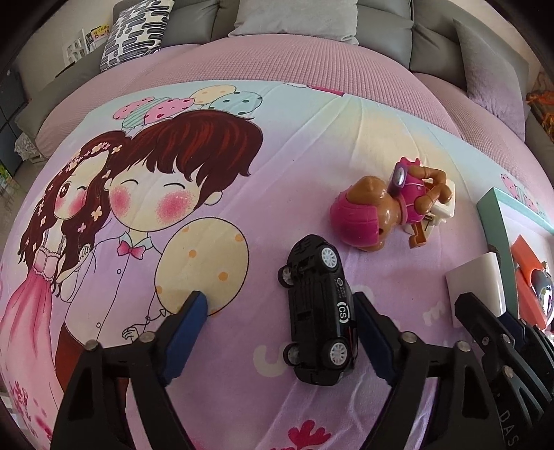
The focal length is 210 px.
> I'm trying to tell which is farther from the camera, the spot at pixel 428,176 or the spot at pixel 134,151.
the spot at pixel 134,151
> distance from the black toy car seen at 320,312 to the spot at pixel 428,176 in cm?
10.2 centimeters
> Roughly how far is the spot at pixel 262,399 from the spot at pixel 340,212 in the actual scene in cm?
11.0 centimeters
> For this image, determine the depth of the black toy car seen at 320,312. I need it in cm.
8.9 centimeters
> For this image, is the spot at pixel 262,399 less than 4.6 centimeters away from the camera? Answer yes or no.
no
> I need the actual distance from the spot at pixel 188,328 to the spot at pixel 216,352, not the on-screen one. I need it in cm.
2.7 centimeters
> distance from the spot at pixel 175,245 to the spot at pixel 134,151 in cm?
11.7 centimeters
